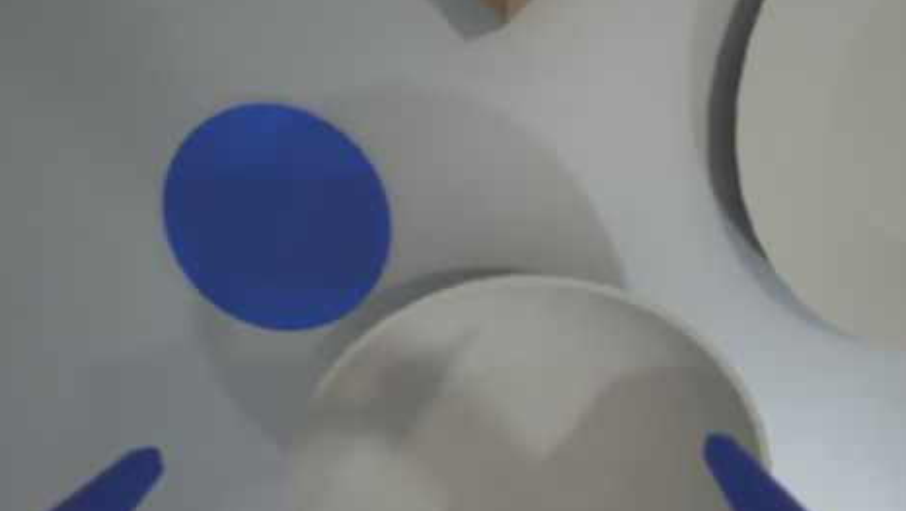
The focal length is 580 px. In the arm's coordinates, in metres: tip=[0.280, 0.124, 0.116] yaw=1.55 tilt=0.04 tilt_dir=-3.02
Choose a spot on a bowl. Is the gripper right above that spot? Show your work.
Bowl: at (523, 484)
Spot straight below the gripper: (463, 290)
Gap right in the picture ≈ 0.023 m
Gap up in the picture ≈ -0.111 m
Picture right, in the arm's axes = (cos(yaw), sin(yaw)) = (cos(1.55), sin(1.55)) = (0.021, 1.000)
Picture up, in the arm's axes = (-sin(yaw), cos(yaw)) = (-1.000, 0.021)
Move = gap right · picture right + gap up · picture up = 0.023 · (0.021, 1.000) + (-0.111) · (-1.000, 0.021) = (0.111, 0.021) m
Target = tip + move = (0.280, 0.124) + (0.111, 0.021) = (0.391, 0.145) m
Length of the move = √(0.111² + 0.021²) = 0.113 m
Lined up (within 0.02 m)? 0.113 ≥ 0.02, so no
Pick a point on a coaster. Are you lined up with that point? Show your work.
Coaster: at (277, 217)
Spot straight below the gripper: (463, 290)
Gap right in the picture ≈ -0.079 m
Gap up in the picture ≈ 0.021 m
Picture right, in the arm's axes = (cos(yaw), sin(yaw)) = (cos(1.55), sin(1.55)) = (0.021, 1.000)
Picture up, in the arm's axes = (-sin(yaw), cos(yaw)) = (-1.000, 0.021)
Move = gap right · picture right + gap up · picture up = -0.079 · (0.021, 1.000) + 0.021 · (-1.000, 0.021) = (-0.023, -0.079) m
Target = tip + move = (0.280, 0.124) + (-0.023, -0.079) = (0.257, 0.045) m
Length of the move = √((-0.023)² + (-0.079)²) = 0.082 m
Lined up (within 0.02 m)? 0.082 ≥ 0.02, so no
